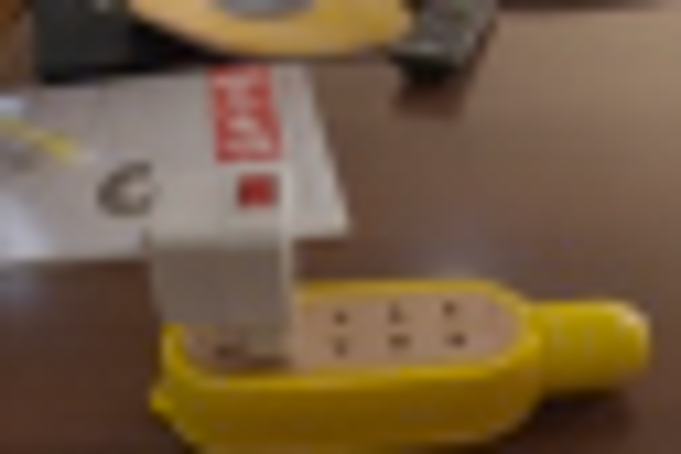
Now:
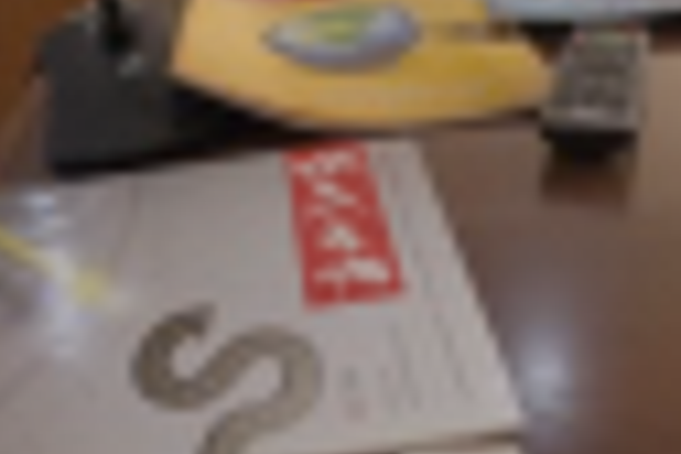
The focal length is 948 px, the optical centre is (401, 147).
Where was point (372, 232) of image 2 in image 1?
[266, 122]
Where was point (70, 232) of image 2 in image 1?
[52, 118]
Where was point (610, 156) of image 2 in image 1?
[446, 81]
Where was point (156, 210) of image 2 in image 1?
[116, 106]
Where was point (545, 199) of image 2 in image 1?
[396, 111]
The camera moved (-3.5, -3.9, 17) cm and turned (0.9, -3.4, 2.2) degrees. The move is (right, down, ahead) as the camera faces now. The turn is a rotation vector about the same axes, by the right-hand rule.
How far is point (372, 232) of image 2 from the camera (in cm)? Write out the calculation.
Match in image 1: (266, 122)
Lens distortion: small
Corrected for the turn = (266, 122) rotated by (-0.9, 3.4, -2.2) degrees = (322, 141)
Shift in y = 141 − 232 = -91 px
Pixels from centre = 141 − 147 = -6 px
Depth = (focal length × move down − pixels from centre × move ahead) / shift = (948 × (-3.9) − (-6) × 17) / (-91) = (-3697.2 − (-102)) / (-91) = -3595.2 / (-91) = 39.5 cm
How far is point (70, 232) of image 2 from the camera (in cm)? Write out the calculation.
Match in image 1: (52, 118)
Lens distortion: too large to triangulate
Depth ≈ 40.9 cm
